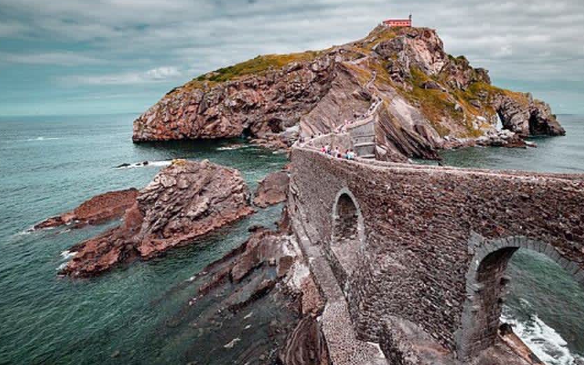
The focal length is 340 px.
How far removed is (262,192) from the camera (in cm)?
4213

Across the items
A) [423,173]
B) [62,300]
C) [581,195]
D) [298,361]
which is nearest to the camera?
[581,195]

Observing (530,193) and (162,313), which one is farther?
(162,313)

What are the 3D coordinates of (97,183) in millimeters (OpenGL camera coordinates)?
(-31176, -214, -55606)

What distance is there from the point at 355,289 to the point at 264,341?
18.8 feet

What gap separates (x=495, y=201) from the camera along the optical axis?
957 centimetres

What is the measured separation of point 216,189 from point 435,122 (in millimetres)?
59872

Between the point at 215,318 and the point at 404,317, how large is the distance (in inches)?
444

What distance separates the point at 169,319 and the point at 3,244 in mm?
23283

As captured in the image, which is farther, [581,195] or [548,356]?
[548,356]

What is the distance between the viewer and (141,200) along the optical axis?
32.1 meters

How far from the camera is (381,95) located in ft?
227

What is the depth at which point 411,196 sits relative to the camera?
12.3 metres

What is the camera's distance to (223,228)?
3351cm

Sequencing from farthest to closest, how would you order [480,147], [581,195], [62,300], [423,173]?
[480,147]
[62,300]
[423,173]
[581,195]

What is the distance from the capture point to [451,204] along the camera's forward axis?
10.9 metres

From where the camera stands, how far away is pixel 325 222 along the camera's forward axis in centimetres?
2130

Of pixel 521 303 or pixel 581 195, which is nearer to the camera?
pixel 581 195

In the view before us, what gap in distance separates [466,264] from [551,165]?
56069 mm

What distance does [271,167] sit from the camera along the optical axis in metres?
59.1

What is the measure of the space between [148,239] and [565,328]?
2986 centimetres

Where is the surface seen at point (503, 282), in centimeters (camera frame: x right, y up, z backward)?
(734, -346, -1119)

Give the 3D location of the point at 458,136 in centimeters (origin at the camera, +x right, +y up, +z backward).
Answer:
(3857, 1051, -7583)
